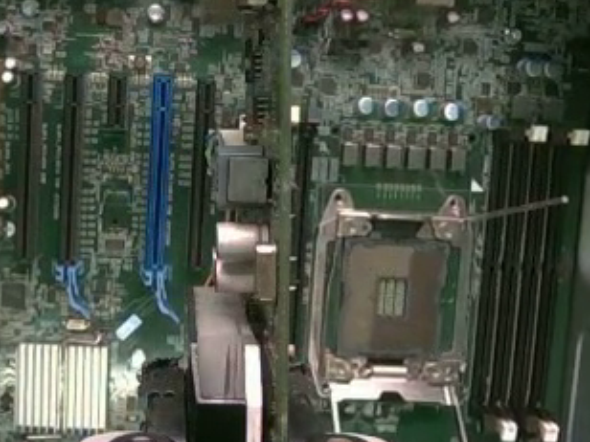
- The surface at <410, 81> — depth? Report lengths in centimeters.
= 36.8
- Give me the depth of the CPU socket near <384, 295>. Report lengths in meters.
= 0.380
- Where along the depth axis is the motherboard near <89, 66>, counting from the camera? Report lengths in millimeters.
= 339
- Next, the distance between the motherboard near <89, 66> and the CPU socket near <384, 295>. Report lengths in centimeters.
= 18.0
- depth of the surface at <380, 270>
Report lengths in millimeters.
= 377
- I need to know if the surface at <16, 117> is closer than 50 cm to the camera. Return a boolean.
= True
